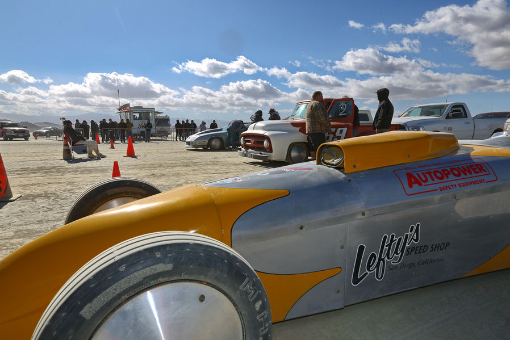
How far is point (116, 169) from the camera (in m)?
5.191
